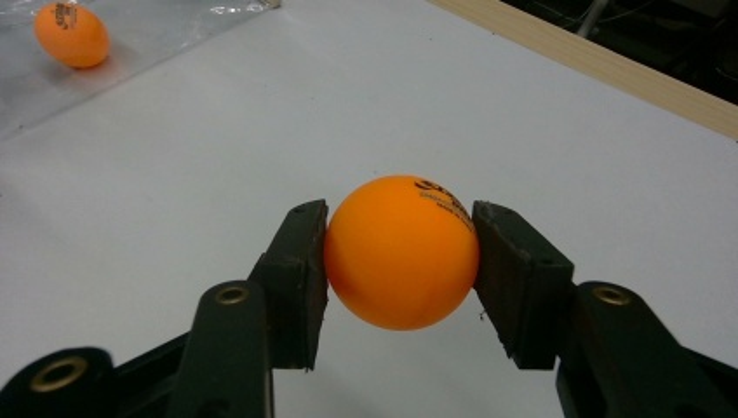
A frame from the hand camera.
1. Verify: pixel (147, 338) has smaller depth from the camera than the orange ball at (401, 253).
No
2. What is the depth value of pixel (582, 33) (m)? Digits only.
1.411
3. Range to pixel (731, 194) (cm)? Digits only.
25.5
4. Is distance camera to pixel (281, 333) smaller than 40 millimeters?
No
